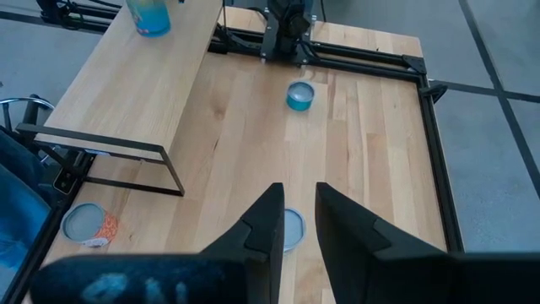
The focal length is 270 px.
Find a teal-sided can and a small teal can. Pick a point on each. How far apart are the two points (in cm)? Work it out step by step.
Teal-sided can: at (148, 29), depth ≈ 50.5 cm
Small teal can: at (300, 92), depth ≈ 64.5 cm
Gap in the image plane ≈ 31.5 cm
Depth gap = 64.5 − 50.5 = 14.0 cm
Distance = √(gap in the image plane² + depth gap²) = √(31.5² + 14.0²) = 34.5 cm
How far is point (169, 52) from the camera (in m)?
0.504
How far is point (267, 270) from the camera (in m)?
0.063
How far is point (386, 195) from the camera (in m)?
0.565
